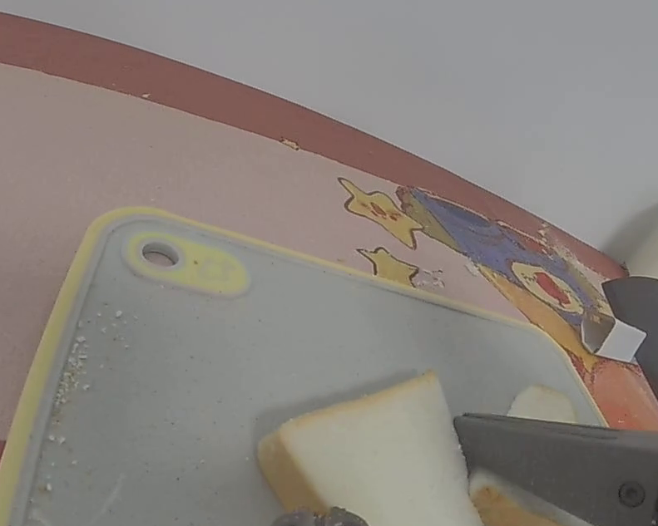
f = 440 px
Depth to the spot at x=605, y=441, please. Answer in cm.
The spot at x=605, y=441 has a depth from the camera of 9.9 cm.
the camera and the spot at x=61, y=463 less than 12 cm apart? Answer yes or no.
yes
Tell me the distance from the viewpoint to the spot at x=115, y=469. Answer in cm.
From the viewpoint of this photo, the spot at x=115, y=469 is 8.3 cm away.
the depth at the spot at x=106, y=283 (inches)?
The spot at x=106, y=283 appears at a camera distance of 4.8 in.
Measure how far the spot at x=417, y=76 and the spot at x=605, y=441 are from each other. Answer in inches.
The 3D distance between the spot at x=417, y=76 and the spot at x=605, y=441 comes to 14.1 in.
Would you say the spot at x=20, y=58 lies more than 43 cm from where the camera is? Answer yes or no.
no
